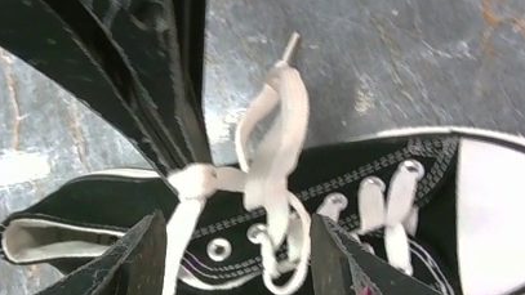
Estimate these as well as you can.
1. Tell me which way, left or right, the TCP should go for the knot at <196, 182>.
left
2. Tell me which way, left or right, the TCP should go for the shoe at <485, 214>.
right
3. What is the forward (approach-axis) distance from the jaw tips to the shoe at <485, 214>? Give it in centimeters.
3 centimeters
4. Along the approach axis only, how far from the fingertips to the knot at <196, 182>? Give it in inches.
1 inch
